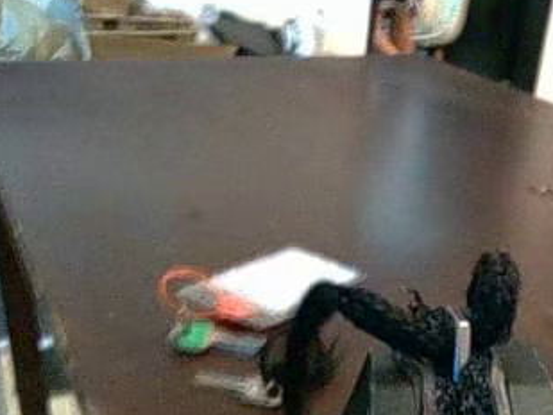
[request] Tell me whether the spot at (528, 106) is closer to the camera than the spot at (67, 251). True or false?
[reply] false
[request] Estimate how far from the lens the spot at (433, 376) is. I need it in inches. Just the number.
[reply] 3.4
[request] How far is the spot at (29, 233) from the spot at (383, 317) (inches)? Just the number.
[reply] 16.8
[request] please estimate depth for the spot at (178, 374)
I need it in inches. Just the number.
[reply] 13.6
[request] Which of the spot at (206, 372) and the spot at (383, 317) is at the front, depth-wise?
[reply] spot at (383, 317)
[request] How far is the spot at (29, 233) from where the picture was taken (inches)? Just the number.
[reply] 19.0
